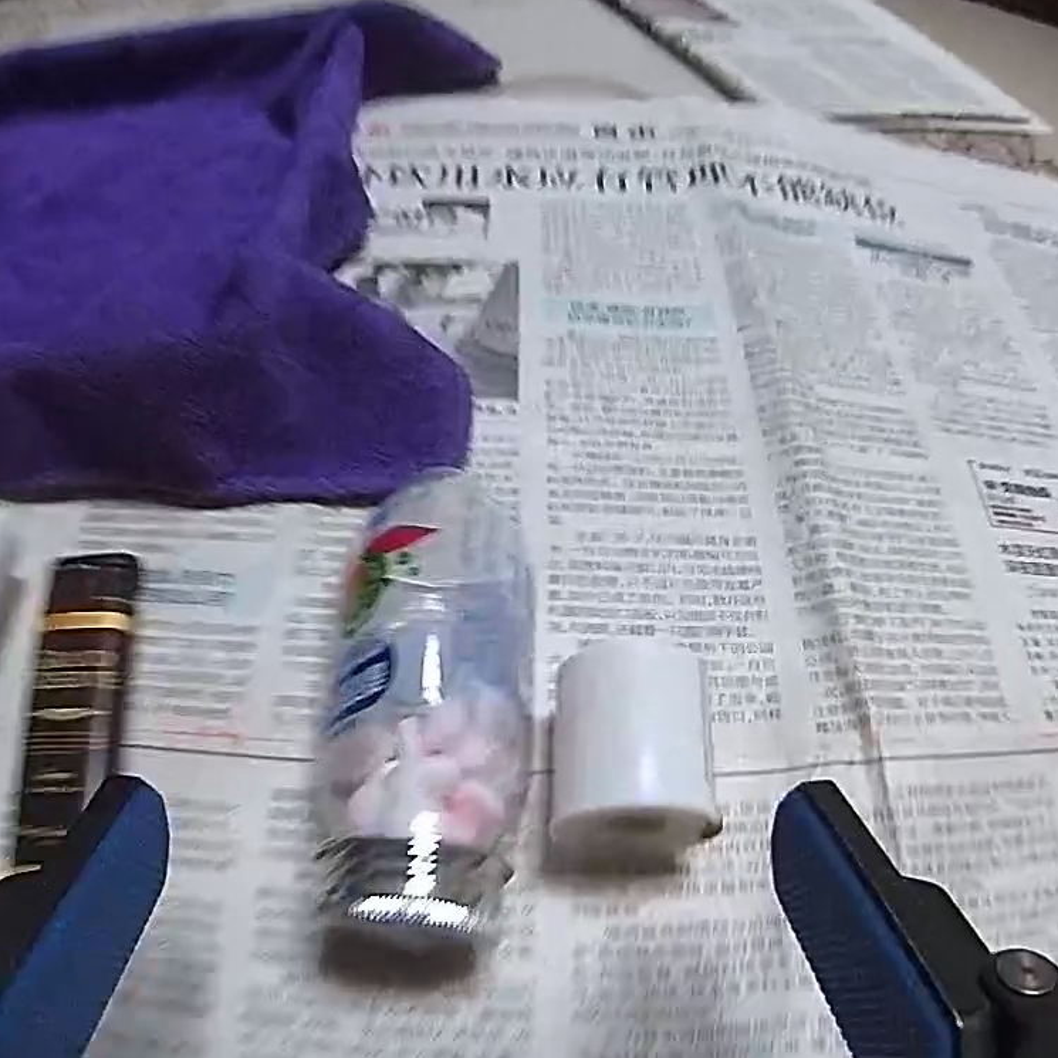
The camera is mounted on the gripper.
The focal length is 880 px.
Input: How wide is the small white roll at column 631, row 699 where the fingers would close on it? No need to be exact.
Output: 3 cm.
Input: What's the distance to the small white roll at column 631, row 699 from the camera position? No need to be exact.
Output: 15 cm.
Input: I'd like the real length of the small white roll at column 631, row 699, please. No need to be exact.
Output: 4 cm.
